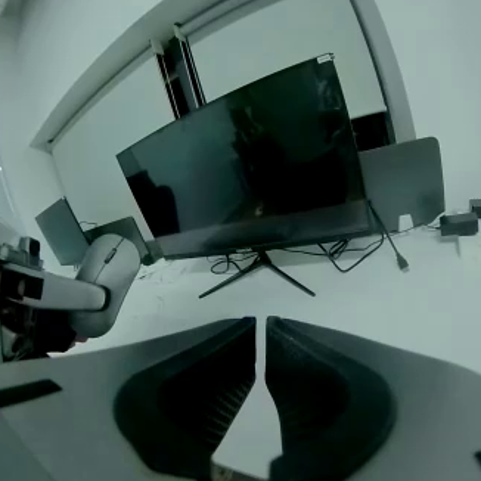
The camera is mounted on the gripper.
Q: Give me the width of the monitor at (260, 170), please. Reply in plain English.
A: The monitor at (260, 170) is roughly 349 millimeters across.
